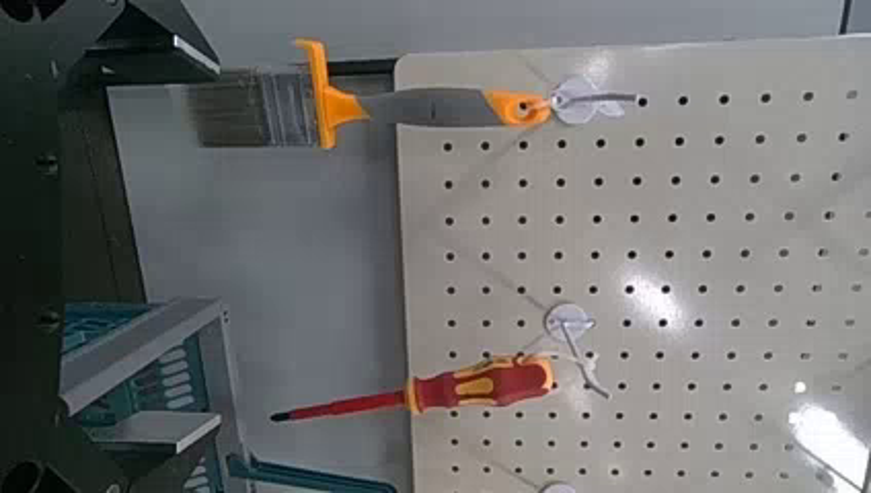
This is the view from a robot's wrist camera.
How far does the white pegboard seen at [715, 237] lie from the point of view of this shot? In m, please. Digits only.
0.344
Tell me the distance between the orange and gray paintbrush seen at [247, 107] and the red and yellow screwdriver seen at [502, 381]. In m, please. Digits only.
0.238
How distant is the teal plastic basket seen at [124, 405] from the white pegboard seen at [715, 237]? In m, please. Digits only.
0.455
